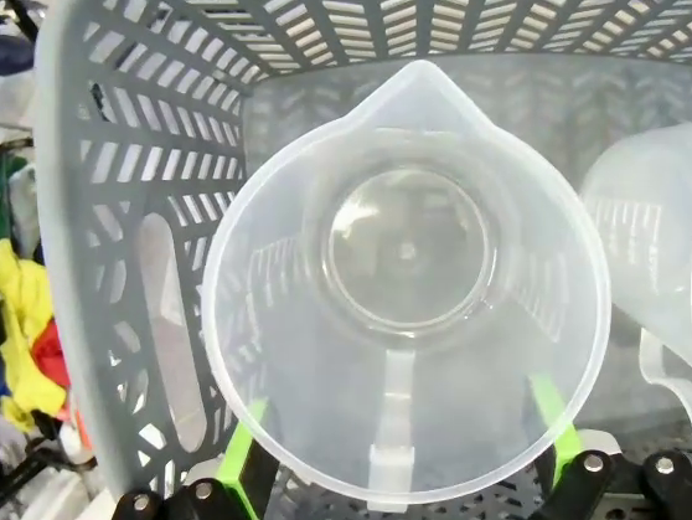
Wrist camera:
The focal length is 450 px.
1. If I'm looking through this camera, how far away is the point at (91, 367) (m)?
approx. 0.10 m
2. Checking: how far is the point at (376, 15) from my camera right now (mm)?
approx. 143 mm
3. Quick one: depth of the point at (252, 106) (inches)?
approx. 8 in
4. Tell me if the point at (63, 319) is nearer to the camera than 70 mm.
no
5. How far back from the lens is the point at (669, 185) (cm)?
approx. 11 cm
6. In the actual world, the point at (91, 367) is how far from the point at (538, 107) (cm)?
approx. 20 cm
